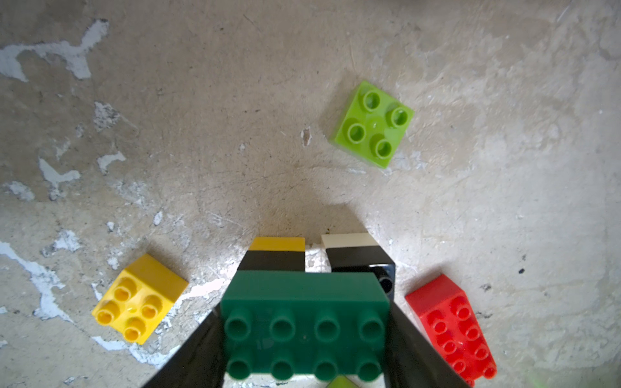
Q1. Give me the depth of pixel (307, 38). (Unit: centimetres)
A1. Looks like 12 centimetres.

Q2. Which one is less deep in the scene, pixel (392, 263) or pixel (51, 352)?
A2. Pixel (392, 263), I think.

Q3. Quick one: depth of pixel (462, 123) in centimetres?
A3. Roughly 13 centimetres from the viewpoint.

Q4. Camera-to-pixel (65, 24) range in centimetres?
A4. I'd estimate 11 centimetres.

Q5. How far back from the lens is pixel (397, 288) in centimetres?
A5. 15 centimetres or so.

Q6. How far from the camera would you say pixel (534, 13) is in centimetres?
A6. Roughly 13 centimetres.

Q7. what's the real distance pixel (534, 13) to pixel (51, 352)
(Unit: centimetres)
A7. ~36 centimetres

